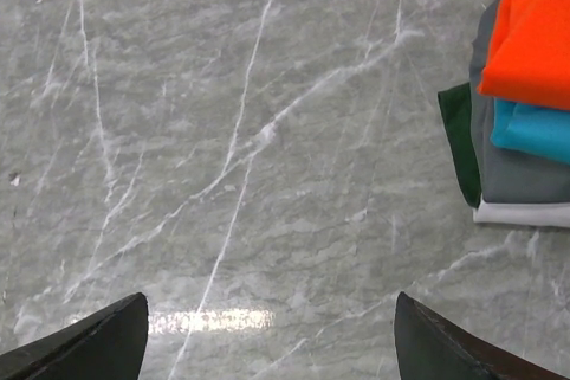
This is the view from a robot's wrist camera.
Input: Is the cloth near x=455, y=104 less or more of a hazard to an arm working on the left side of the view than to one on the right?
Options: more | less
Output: less
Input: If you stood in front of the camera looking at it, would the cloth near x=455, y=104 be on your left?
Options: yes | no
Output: yes
